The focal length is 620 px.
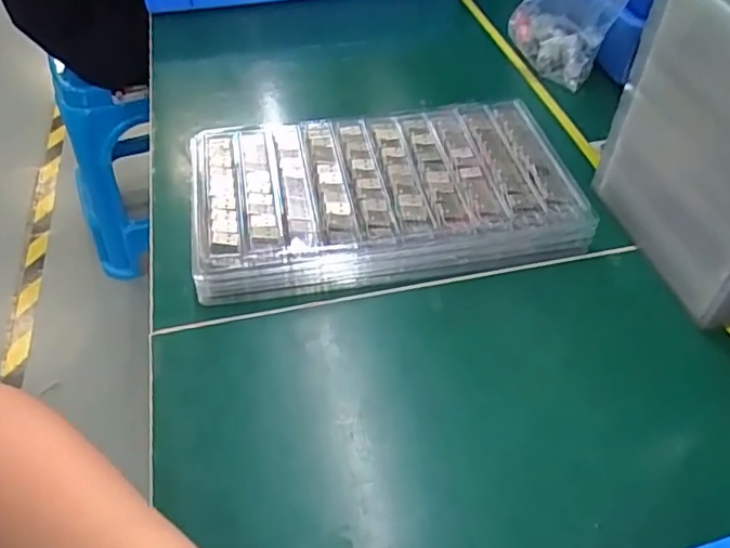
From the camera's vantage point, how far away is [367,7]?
0.790 meters

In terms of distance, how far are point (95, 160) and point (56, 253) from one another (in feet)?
1.227

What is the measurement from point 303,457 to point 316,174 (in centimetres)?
23.0

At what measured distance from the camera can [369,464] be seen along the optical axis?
1.198 ft

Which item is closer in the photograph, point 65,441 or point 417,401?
point 65,441

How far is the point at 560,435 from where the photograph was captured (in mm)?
378

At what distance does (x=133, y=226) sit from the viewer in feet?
4.707

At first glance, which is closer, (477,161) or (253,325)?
(253,325)

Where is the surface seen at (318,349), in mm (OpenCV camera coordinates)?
(-31, 51, 418)

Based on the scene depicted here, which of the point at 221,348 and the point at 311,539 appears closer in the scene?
the point at 311,539

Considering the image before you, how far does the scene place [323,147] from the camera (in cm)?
51.6

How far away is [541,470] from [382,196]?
0.227 meters

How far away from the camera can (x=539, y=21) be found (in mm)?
661

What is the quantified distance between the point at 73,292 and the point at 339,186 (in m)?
1.304

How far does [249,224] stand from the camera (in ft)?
1.494

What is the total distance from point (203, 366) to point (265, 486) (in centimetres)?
10.0

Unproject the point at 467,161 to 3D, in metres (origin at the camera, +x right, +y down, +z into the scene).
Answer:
(0.083, -0.091, 0.502)

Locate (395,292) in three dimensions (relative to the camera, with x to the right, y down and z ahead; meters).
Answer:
(0.023, 0.014, 0.455)

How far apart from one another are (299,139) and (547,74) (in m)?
0.293

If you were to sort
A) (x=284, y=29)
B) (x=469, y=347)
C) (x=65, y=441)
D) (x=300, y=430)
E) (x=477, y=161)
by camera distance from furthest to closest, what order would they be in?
(x=284, y=29), (x=477, y=161), (x=469, y=347), (x=300, y=430), (x=65, y=441)

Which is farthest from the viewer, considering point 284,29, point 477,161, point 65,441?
point 284,29

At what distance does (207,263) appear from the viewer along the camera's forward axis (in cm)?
43.0

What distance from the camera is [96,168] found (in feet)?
4.424
